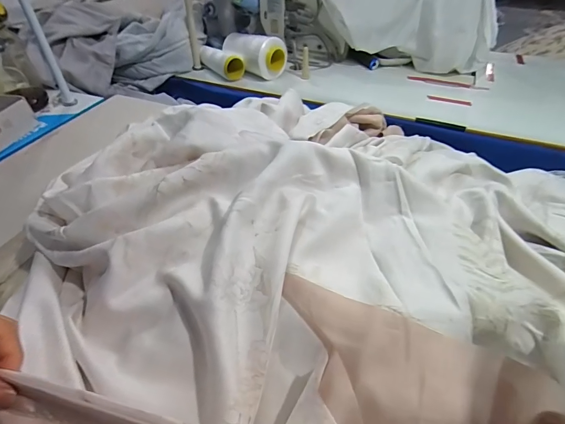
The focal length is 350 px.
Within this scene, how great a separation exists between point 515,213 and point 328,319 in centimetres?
31.2

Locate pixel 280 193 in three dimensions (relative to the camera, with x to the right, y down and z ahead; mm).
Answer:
(-3, -20, 392)

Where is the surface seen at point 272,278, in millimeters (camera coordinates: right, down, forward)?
(-10, 60, 317)

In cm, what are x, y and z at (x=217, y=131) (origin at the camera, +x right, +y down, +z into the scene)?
(-8.2, -10.1, 44.2)

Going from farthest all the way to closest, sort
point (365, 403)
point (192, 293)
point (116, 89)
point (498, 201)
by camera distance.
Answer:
point (116, 89), point (498, 201), point (192, 293), point (365, 403)

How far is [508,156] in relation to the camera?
657mm

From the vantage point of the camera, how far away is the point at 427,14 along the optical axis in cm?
80.5

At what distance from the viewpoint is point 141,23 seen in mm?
856

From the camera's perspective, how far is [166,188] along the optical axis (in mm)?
376

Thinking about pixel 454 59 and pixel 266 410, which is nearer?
pixel 266 410

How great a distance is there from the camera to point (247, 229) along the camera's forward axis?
1.164 ft

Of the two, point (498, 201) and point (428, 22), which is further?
point (428, 22)

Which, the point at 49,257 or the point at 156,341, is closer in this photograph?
the point at 156,341

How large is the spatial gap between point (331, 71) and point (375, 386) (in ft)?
2.623

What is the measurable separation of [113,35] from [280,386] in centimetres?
87.2

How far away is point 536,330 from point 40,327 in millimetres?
446

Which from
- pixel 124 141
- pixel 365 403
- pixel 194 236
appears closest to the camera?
pixel 365 403

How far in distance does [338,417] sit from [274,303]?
0.099 meters

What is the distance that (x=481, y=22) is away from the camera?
31.81 inches

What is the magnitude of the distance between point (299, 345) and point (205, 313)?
0.083 metres

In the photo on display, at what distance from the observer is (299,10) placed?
0.915 metres

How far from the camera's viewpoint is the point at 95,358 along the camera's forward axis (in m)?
0.305

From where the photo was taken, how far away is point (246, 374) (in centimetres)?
28.7
